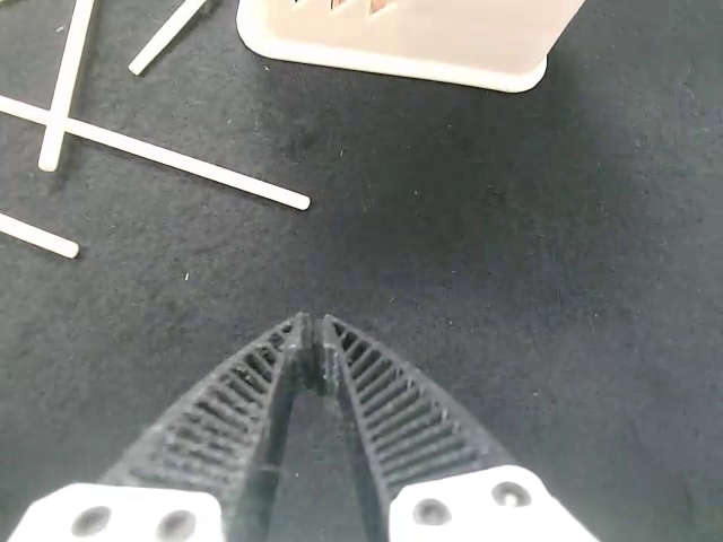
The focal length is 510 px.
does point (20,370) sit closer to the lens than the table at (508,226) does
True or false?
True.

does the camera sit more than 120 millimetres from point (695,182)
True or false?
True.

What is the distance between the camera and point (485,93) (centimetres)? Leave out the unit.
23.6

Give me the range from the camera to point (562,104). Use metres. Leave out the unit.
0.240

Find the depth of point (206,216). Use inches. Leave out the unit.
7.8

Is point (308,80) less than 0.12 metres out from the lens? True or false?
False.

